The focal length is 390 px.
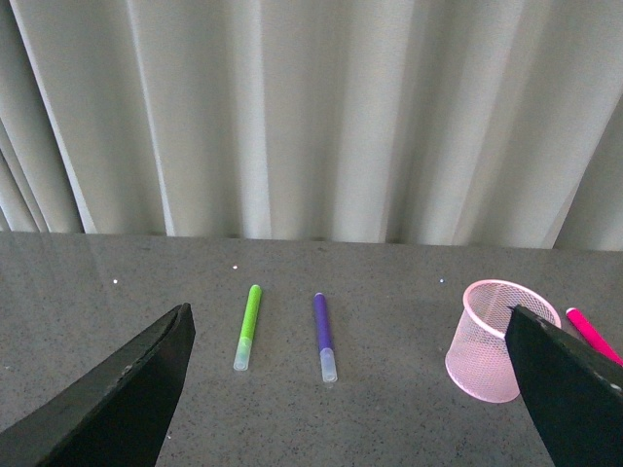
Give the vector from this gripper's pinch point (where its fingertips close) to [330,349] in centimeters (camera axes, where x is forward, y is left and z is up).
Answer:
(33.3, -1.3, -10.3)

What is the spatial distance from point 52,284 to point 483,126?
63.5 cm

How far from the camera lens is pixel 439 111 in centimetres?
56.2

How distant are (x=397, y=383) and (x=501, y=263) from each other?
323 millimetres

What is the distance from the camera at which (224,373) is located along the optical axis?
41.7cm

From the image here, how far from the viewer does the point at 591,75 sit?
51.7 cm

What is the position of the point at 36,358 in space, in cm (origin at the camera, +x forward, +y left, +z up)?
(42.3, 30.2, -13.2)

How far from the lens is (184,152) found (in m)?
0.574

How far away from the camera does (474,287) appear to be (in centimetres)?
40.2

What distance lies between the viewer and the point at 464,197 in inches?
23.91

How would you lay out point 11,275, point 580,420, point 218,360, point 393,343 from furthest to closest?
1. point 11,275
2. point 393,343
3. point 218,360
4. point 580,420

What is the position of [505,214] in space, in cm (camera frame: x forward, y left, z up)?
(66.3, -33.4, 4.2)

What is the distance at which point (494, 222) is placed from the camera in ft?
2.214

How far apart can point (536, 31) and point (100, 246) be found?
27.43 inches

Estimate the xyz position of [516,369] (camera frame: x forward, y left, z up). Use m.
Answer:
(0.096, -0.051, -0.032)

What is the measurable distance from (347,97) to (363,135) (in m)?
0.058

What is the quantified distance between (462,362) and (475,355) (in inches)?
0.99

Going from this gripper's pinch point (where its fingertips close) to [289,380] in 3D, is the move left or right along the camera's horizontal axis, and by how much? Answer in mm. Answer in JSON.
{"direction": "left", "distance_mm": 32}

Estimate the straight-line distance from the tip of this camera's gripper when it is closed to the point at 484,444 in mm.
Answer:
347

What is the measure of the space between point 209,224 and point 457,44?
45.8cm

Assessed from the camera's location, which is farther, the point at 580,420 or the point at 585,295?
the point at 585,295

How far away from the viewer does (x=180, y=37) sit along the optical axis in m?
0.492

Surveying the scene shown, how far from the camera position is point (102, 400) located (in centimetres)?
6.5

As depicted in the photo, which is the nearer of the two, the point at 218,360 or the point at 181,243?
the point at 218,360

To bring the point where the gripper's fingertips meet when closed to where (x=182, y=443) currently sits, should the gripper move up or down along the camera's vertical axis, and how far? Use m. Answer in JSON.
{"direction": "down", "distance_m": 0.164}

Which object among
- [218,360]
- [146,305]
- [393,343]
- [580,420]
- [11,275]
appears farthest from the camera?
[11,275]

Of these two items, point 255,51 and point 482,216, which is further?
point 482,216
